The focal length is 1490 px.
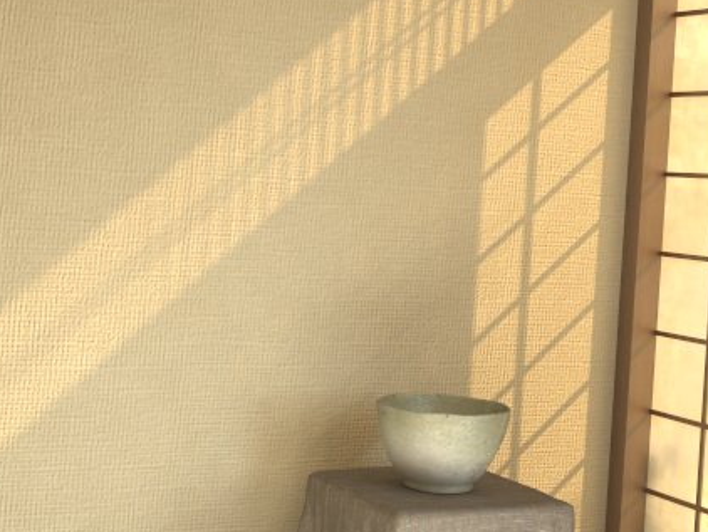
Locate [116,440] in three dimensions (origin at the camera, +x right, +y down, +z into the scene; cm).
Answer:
(-64, 47, 402)

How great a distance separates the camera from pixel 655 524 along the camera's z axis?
471 cm

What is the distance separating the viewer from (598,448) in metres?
4.75

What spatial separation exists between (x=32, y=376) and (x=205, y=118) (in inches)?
32.9

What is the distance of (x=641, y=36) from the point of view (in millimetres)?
4660

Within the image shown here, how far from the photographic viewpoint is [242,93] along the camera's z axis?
13.5 ft

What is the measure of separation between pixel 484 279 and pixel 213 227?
2.92ft

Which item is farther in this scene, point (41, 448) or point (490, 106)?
point (490, 106)

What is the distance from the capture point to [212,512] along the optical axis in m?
4.17

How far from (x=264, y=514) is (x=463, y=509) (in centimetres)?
71

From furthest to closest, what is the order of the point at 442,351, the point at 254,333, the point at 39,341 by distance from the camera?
the point at 442,351 > the point at 254,333 > the point at 39,341

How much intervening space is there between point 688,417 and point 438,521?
3.91ft

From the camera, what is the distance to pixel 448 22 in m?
4.38

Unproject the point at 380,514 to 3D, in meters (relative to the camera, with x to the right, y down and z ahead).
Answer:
(0.06, 0.62, 3.75)

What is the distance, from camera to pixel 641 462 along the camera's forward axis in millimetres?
4737

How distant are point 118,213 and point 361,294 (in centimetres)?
77

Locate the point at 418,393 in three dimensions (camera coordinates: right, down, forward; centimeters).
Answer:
(19, 38, 444)

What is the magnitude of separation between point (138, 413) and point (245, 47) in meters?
1.05

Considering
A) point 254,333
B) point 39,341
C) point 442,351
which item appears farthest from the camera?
point 442,351

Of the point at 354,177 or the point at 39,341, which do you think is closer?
the point at 39,341

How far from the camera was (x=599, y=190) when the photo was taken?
4.67 m

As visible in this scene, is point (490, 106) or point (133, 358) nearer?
point (133, 358)

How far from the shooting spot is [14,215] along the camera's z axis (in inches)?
151
